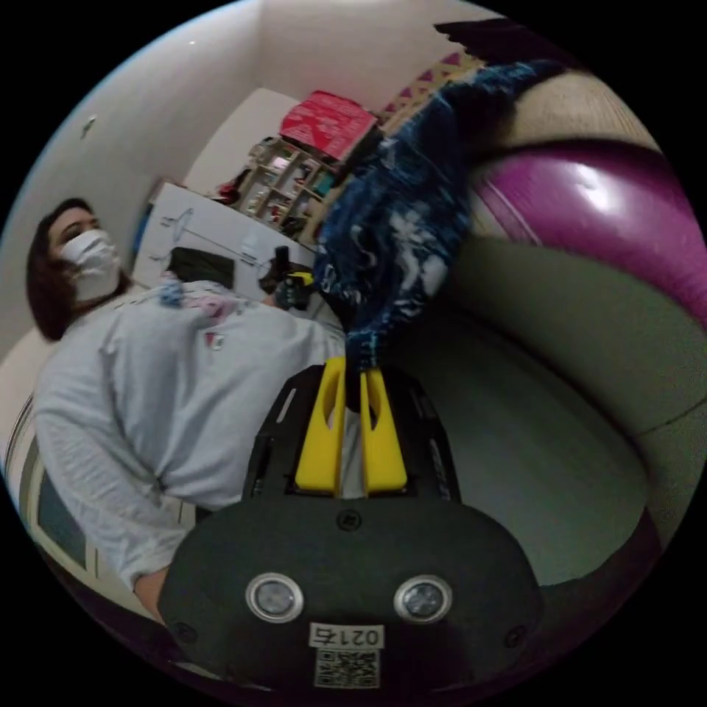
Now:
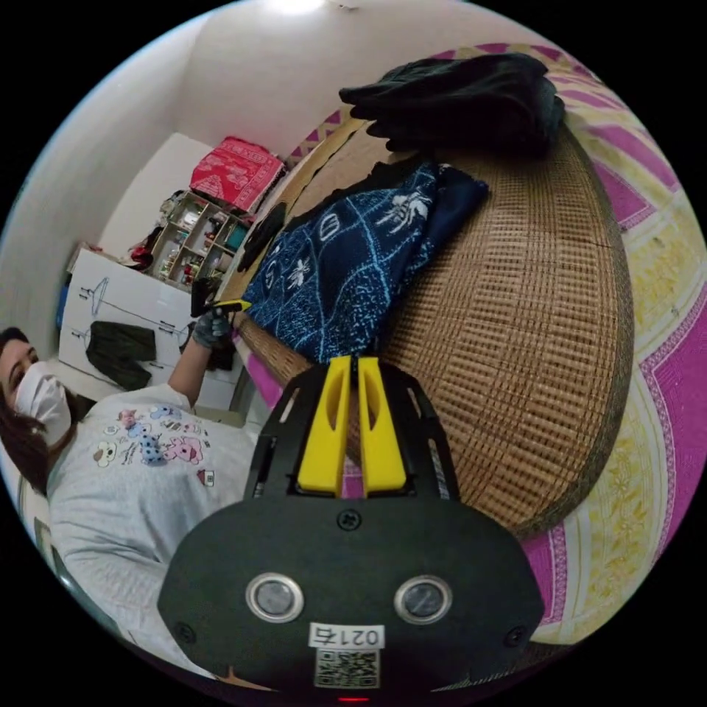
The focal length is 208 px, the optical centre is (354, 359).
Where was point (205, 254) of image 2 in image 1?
[293, 197]
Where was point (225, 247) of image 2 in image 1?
[314, 192]
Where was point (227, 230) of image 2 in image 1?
[317, 176]
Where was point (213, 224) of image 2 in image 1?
[303, 170]
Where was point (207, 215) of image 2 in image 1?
[296, 161]
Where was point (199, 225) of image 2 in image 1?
[289, 170]
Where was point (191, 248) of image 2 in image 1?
[279, 190]
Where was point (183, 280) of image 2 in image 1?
[269, 219]
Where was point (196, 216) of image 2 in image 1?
[285, 161]
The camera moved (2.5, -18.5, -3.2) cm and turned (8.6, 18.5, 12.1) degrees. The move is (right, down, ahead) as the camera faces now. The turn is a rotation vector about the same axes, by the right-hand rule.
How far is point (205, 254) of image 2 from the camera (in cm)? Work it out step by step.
In image 1: (293, 197)
Lens distortion: too large to triangulate
Estimated depth ≈ 210.3 cm
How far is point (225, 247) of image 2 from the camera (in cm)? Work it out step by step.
In image 1: (314, 192)
Lens distortion: too large to triangulate
Estimated depth ≈ 228.9 cm
